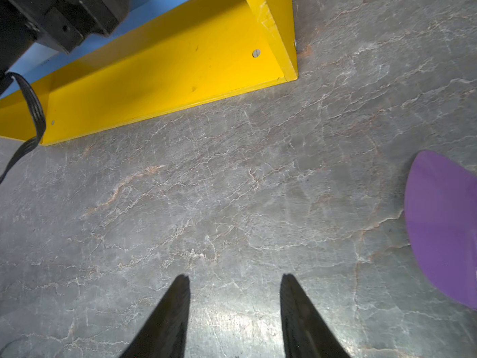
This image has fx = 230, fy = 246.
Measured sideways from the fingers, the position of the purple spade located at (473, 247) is 157 mm to the right.
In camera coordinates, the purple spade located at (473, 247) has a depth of 149 mm.
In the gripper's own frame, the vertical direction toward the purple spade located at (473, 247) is down.
